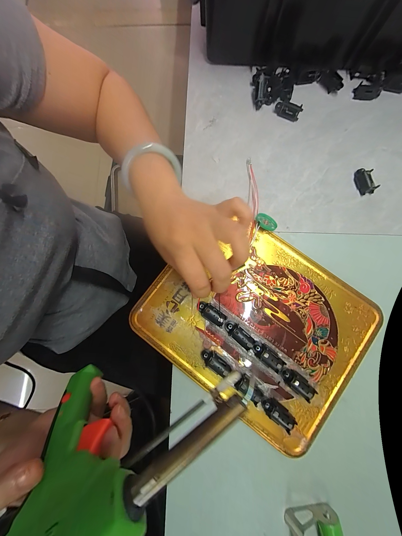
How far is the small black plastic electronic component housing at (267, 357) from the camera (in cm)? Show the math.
Edges: (253, 344), (282, 369)
Actual span ≈ 4.0 cm
Span in pixels = √((282 - 253)² + (369 - 344)²) = 38 px
Focal length ≈ 190 px
Depth = focal length × actual span / span in pixels = 190 × 4.0 / 38 = 20.0 cm
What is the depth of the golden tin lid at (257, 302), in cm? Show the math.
Edges: (160, 273), (335, 405)
Actual span ≈ 24.8 cm
Span in pixels = √((335 - 160)² + (405 - 273)²) = 219 px
Depth = focal length × actual span / span in pixels = 190 × 24.8 / 219 = 21.5 cm
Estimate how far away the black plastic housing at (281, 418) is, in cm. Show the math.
Edges: (262, 400), (294, 427)
Actual span ≈ 4.3 cm
Span in pixels = √((294 - 262)² + (427 - 400)²) = 42 px
Depth = focal length × actual span / span in pixels = 190 × 4.3 / 42 = 19.5 cm
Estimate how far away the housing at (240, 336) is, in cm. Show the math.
Edges: (225, 323), (253, 347)
Actual span ≈ 3.9 cm
Span in pixels = √((253 - 225)² + (347 - 323)²) = 37 px
Depth = focal length × actual span / span in pixels = 190 × 3.9 / 37 = 20.0 cm
